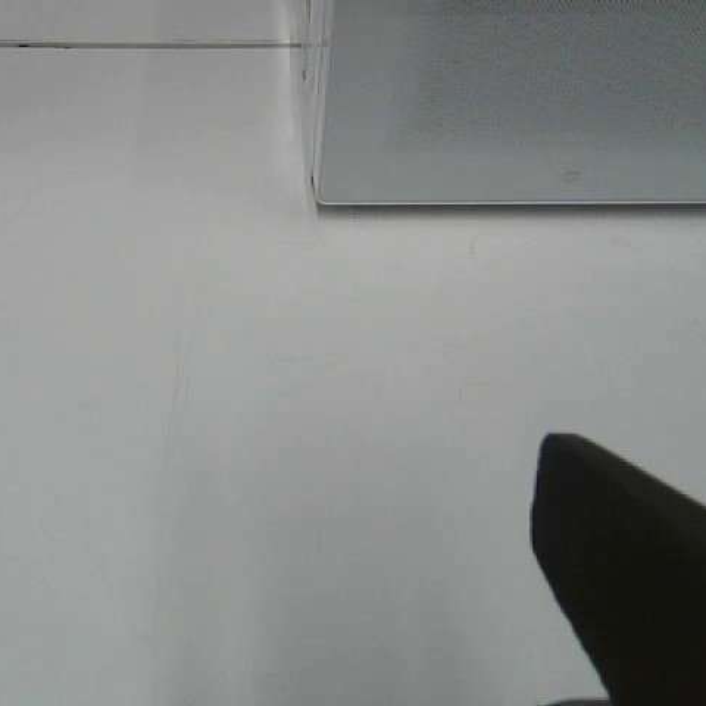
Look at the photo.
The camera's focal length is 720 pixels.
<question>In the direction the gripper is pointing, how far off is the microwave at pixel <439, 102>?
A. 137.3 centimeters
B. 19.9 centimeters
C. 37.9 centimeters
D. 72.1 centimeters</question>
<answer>C</answer>
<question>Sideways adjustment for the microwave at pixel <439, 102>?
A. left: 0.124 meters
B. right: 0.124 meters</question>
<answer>B</answer>
